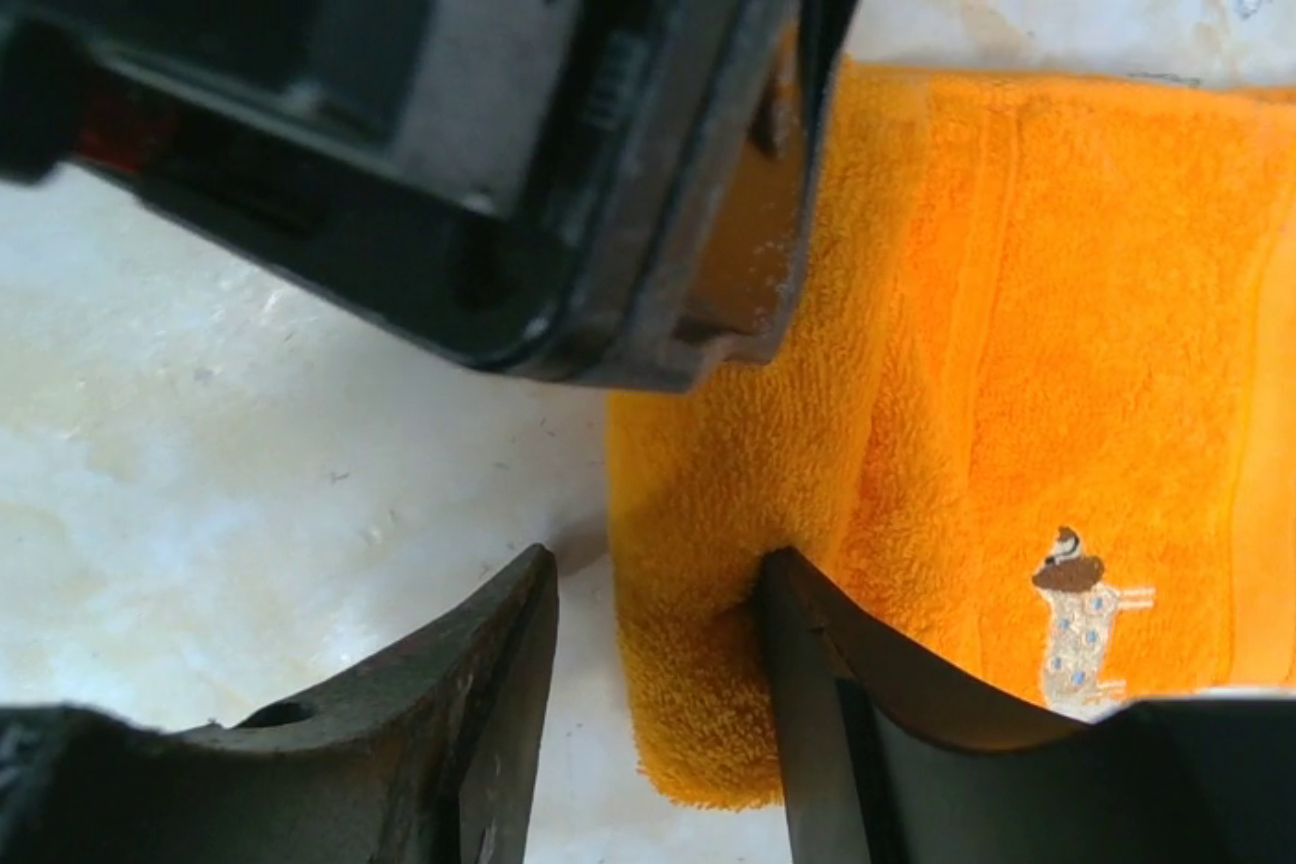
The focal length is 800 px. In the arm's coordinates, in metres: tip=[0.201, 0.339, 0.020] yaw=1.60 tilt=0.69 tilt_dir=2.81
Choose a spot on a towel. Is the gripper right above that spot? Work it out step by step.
Towel: at (1049, 434)
Spot straight below the gripper: (662, 558)
Offset right in the picture ≈ 0.079 m
Offset up in the picture ≈ 0.021 m
Picture right, in the arm's axes = (cos(yaw), sin(yaw)) = (cos(1.60), sin(1.60)) = (-0.029, 1.000)
Picture up, in the arm's axes = (-sin(yaw), cos(yaw)) = (-1.000, -0.029)
Move = offset right × picture right + offset up × picture up = 0.079 × (-0.029, 1.000) + 0.021 × (-1.000, -0.029) = (-0.023, 0.078) m
New position = tip + move = (0.201, 0.339) + (-0.023, 0.078) = (0.178, 0.417) m
Length of the move = √((-0.023)² + 0.078²) = 0.081 m
Lined up (within 0.02 m)? 0.081 ≥ 0.02, so no
